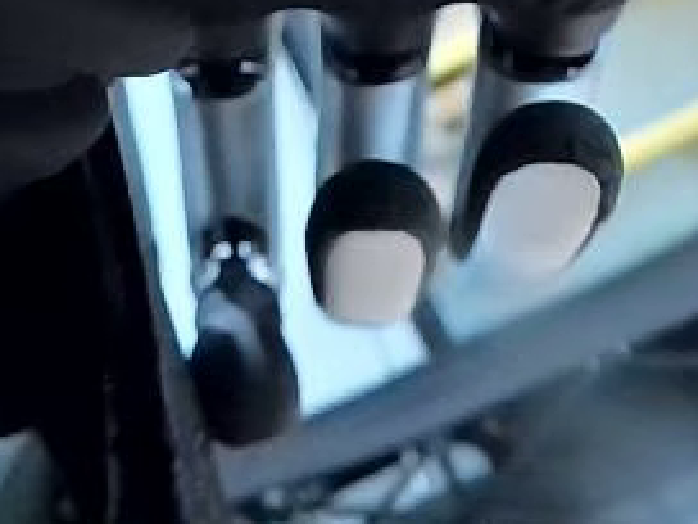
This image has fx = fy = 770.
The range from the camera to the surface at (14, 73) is 6.2 cm.
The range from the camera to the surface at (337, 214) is 12.2 cm.
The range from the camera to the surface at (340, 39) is 10.9 cm.
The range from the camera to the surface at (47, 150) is 6.8 cm.
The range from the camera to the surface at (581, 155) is 11.3 cm.
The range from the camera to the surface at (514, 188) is 11.4 cm.
